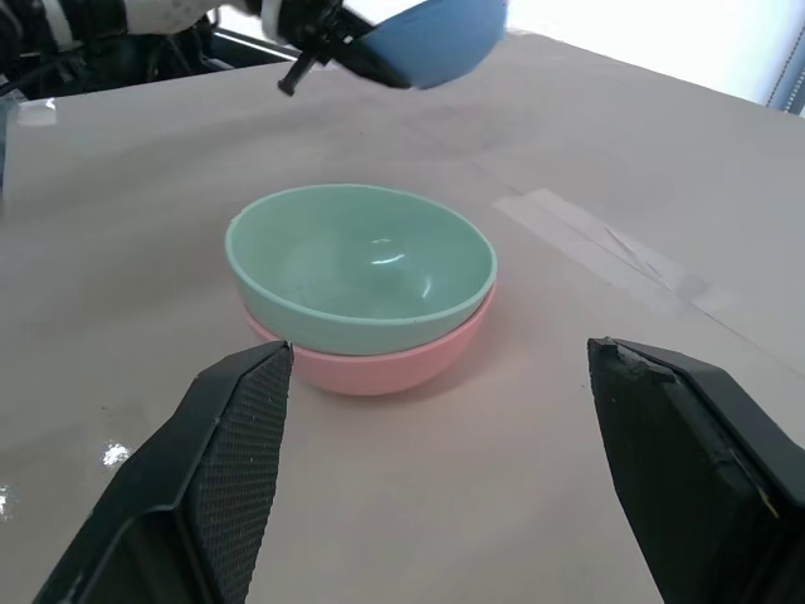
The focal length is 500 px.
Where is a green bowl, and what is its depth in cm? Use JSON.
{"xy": [347, 269], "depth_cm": 31.4}
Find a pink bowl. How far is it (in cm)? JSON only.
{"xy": [359, 376], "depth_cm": 22.9}
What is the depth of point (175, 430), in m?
0.07
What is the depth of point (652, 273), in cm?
36.1
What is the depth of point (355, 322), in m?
0.21
